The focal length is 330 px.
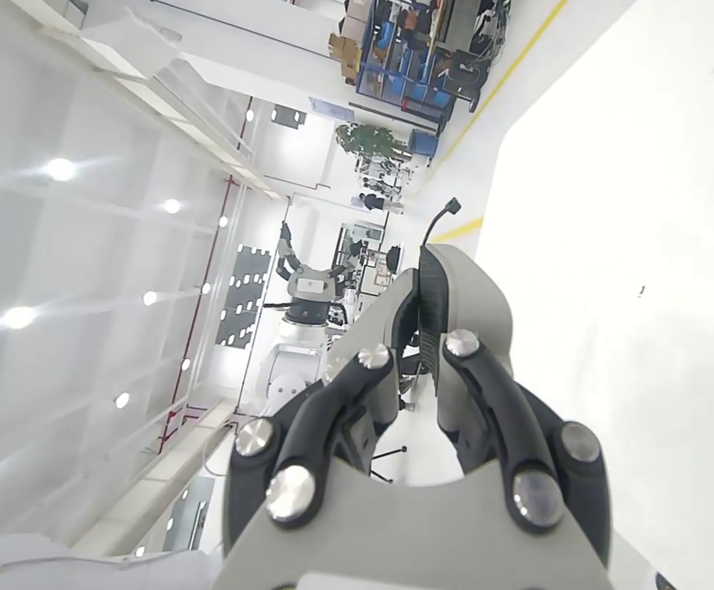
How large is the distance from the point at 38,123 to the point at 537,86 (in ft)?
18.400

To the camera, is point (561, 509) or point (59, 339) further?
point (59, 339)

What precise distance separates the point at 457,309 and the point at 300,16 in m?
5.385

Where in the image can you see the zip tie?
(437,223)

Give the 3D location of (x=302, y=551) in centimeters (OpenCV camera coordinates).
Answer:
(-0.8, 4.0, 5.7)

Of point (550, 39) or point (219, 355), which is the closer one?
point (550, 39)

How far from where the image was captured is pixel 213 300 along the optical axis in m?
8.010

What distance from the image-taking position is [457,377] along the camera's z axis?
0.083 m

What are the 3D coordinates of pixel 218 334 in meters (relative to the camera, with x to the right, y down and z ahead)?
(-2.986, 0.838, 8.083)

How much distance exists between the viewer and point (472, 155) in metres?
3.103

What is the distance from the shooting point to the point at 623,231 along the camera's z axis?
0.954ft

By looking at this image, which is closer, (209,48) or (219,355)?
(209,48)

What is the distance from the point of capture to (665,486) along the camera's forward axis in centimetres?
21.9

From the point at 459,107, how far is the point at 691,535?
186.07 inches

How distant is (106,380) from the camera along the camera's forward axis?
6.181 metres

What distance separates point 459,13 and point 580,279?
407.0 cm

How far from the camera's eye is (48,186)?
15.577 ft

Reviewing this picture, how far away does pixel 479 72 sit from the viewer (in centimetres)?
311.1
